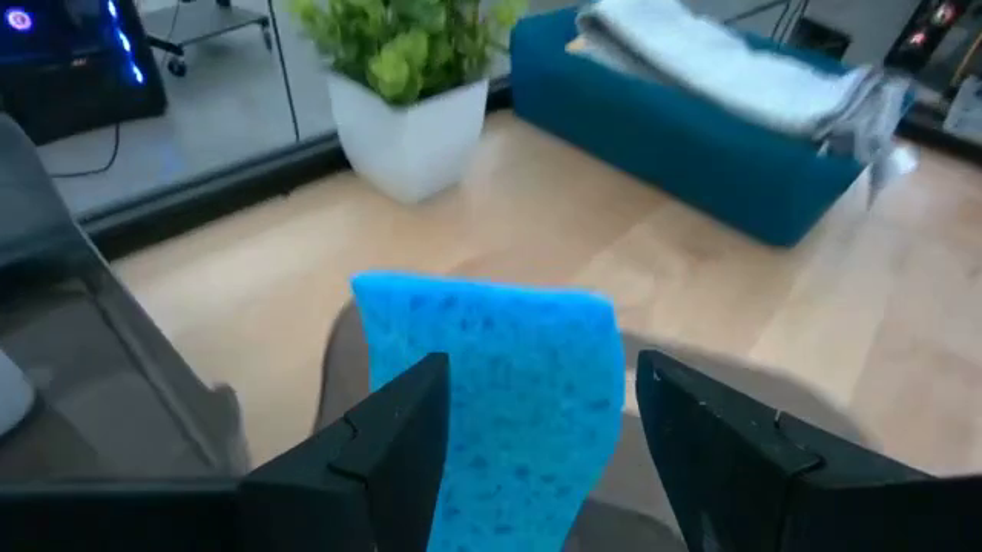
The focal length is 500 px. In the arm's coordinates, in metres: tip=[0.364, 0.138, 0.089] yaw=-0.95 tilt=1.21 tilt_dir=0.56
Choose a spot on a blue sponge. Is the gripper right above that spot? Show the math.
Blue sponge: at (514, 376)
Going straight down, the gripper lands at: (525, 416)
Offset right in the picture ~ -0.003 m
Offset up in the picture ~ 0.007 m
Picture right, in the arm's axes = (cos(yaw), sin(yaw)) = (cos(-0.95), sin(-0.95)) = (0.582, -0.813)
Picture up, in the arm's axes = (-sin(yaw), cos(yaw)) = (0.813, 0.582)
Move = offset right * picture right + offset up * picture up = -0.003 * (0.582, -0.813) + 0.007 * (0.813, 0.582) = (0.004, 0.007) m
Target = tip + move = (0.364, 0.138) + (0.004, 0.007) = (0.368, 0.145) m
Distance to move = sqrt(0.004**2 + 0.007**2) = 0.008 m
Lined up (within 0.02 m)? 0.008 < 0.02, so yes
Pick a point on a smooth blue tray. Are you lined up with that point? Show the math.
Smooth blue tray: at (675, 146)
Going straight down, the gripper lands at: (525, 416)
Offset right in the picture ~ 0.114 m
Offset up in the picture ~ 0.230 m
Picture right, in the arm's axes = (cos(yaw), sin(yaw)) = (cos(-0.95), sin(-0.95)) = (0.582, -0.813)
Picture up, in the arm's axes = (-sin(yaw), cos(yaw)) = (0.813, 0.582)
Move = offset right * picture right + offset up * picture up = 0.114 * (0.582, -0.813) + 0.230 * (0.813, 0.582) = (0.253, 0.041) m
Target = tip + move = (0.364, 0.138) + (0.253, 0.041) = (0.617, 0.179) m
Distance to move = sqrt(0.253**2 + 0.041**2) = 0.256 m
Lined up (within 0.02 m)? 0.256 >= 0.02, so no
